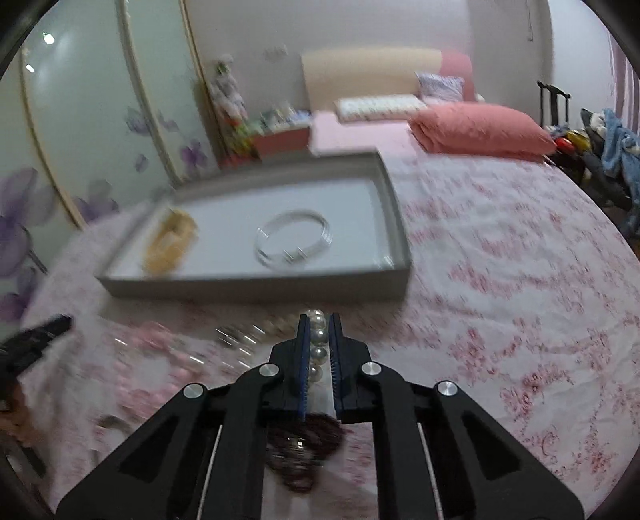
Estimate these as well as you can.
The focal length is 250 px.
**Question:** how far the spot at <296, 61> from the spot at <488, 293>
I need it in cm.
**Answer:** 216.8

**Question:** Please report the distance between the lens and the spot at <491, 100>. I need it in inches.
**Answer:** 60.0

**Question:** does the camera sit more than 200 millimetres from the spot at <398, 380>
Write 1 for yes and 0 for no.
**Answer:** 0

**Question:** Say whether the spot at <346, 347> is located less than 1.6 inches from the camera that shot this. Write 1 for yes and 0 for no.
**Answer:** 0

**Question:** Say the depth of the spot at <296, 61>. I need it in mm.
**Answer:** 1529

